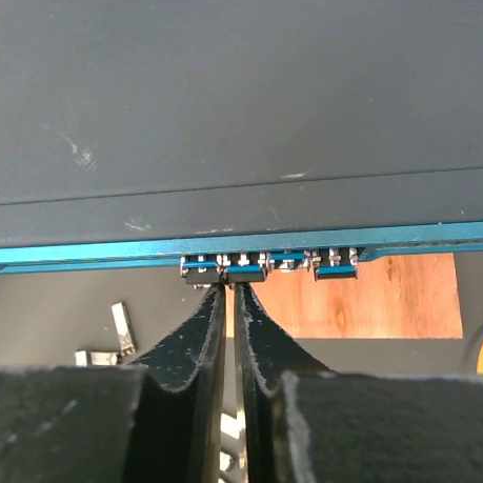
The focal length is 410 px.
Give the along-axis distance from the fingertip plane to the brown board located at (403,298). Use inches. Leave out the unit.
4.8
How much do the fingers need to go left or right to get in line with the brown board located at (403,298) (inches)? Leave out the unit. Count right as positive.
6.2
